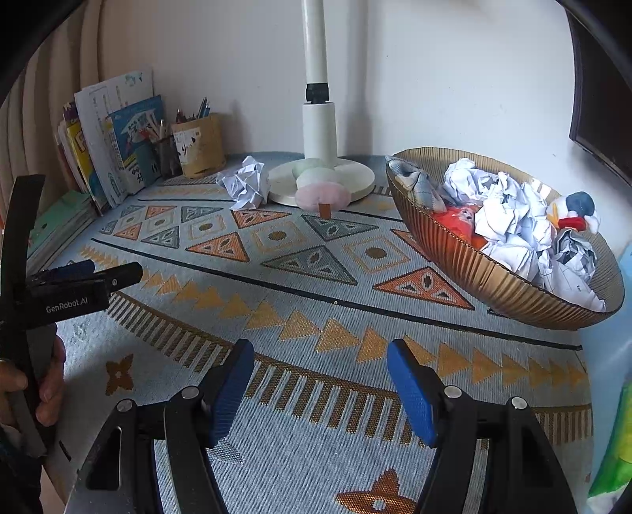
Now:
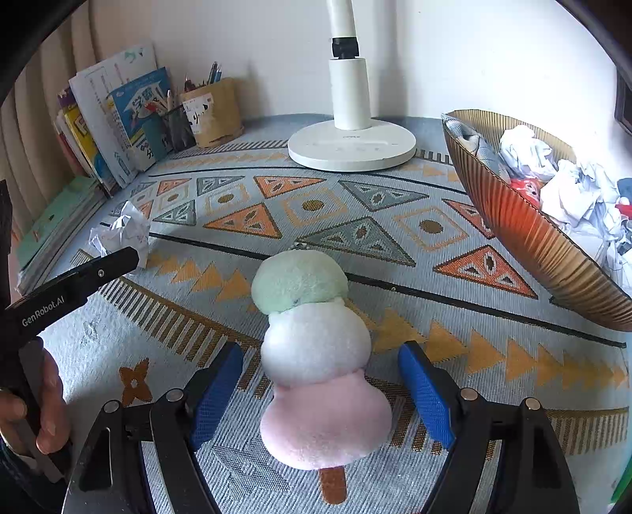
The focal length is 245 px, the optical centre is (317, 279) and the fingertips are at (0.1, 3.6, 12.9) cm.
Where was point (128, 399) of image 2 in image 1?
[113, 388]
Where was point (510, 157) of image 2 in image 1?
[451, 187]
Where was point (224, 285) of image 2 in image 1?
[200, 298]
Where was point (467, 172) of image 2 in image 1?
[403, 206]
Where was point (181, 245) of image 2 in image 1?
[165, 264]
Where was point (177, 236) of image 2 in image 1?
[163, 256]
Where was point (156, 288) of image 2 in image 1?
[142, 298]
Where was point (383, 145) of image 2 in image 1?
[347, 182]
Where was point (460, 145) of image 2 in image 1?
[397, 182]
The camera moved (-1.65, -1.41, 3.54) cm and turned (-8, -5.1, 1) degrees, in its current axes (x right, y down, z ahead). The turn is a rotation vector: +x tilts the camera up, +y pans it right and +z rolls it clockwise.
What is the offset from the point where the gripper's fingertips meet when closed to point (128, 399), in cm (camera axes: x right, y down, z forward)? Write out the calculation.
In image 1: (113, 388)
Lens distortion: large, but it has little effect on this depth
With the camera's turn undone = (113, 388) rotated by (8, 5.1, -1) degrees = (157, 347)
Shift in y = 347 − 399 = -52 px
Pixels from centre = 347 − 279 = 68 px
Depth = (focal length × move down − pixels from centre × move ahead) ÷ shift = (245 × (-1.41) − 68 × 3.54) ÷ (-52) = (-345.45 − 240.72) ÷ (-52) = -586.17 ÷ (-52) = 11.3 cm
Right of the camera ≈ -12.8 cm
Down from the camera ≈ 8.2 cm
Offset = (right, down, depth) − fingertips = (-12.8, 8.2, 11.3) − (0.1, 3.6, 12.9) = (-12.9, 4.6, -1.6) cm
Would closing now pinch that exact spot? no
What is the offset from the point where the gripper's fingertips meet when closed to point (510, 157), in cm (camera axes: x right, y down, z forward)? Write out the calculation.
In image 1: (451, 187)
Lens distortion: too large to triangulate
Depth ≈ 13.5 cm
Right of the camera ≈ 15.8 cm
Down from the camera ≈ -10.0 cm
Offset = (right, down, depth) − fingertips = (15.8, -10.0, 13.5) − (0.1, 3.6, 12.9) = (15.7, -13.6, 0.6) cm
Would closing now pinch that exact spot? no
